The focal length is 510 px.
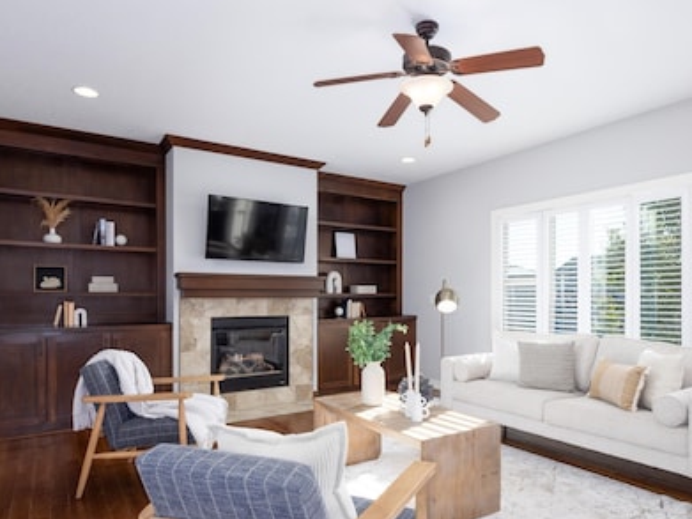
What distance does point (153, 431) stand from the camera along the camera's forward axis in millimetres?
2975

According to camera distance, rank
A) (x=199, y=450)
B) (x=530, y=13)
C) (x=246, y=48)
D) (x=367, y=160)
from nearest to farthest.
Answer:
1. (x=199, y=450)
2. (x=530, y=13)
3. (x=246, y=48)
4. (x=367, y=160)

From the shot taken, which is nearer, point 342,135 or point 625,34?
point 625,34

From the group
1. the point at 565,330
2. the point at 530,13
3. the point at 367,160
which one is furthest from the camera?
the point at 367,160

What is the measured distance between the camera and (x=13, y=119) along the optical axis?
15.0 feet

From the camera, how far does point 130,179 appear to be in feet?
17.9

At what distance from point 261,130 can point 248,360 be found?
7.35ft

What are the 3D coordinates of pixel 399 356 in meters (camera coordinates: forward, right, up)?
(6.36, 0.70, -1.26)

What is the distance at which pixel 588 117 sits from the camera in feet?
13.7

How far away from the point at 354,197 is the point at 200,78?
3414 mm

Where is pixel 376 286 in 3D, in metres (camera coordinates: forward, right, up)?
(6.87, 0.43, -0.38)

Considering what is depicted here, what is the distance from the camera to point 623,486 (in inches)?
113

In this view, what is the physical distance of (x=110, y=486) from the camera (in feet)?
10.2

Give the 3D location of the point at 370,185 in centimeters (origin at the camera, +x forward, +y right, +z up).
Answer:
(660, 35, 93)

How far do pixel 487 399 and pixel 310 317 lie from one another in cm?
225

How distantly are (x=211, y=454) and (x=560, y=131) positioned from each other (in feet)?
14.1

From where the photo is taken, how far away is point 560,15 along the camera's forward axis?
8.94 ft

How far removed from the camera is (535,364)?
3752mm

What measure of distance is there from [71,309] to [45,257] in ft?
2.16

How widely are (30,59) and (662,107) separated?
4466 millimetres

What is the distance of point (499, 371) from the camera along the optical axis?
13.6ft

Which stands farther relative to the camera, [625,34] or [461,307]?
[461,307]
